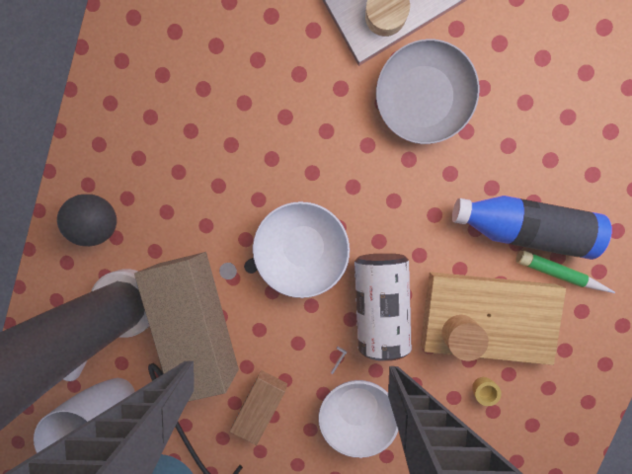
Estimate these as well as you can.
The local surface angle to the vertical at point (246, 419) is 90°.
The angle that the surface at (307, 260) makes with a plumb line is 89°.
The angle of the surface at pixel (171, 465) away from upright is 1°.
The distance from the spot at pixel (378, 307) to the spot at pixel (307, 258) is 0.118 meters.
